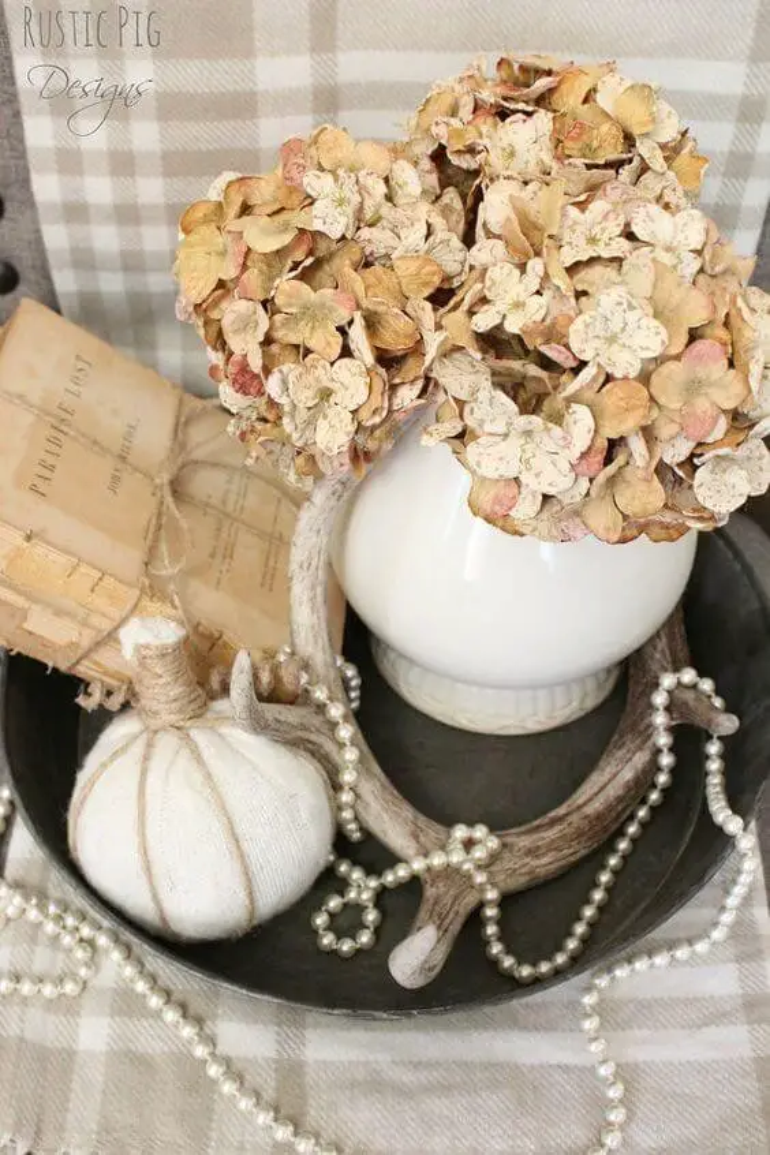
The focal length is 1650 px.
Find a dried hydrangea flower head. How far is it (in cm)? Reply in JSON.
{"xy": [322, 295], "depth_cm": 62.7}
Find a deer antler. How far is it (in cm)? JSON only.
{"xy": [411, 825], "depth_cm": 74.8}
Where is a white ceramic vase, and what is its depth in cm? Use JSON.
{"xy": [492, 600], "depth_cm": 70.9}
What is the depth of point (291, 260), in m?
0.633
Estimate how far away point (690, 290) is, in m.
0.597
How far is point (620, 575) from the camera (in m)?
0.713
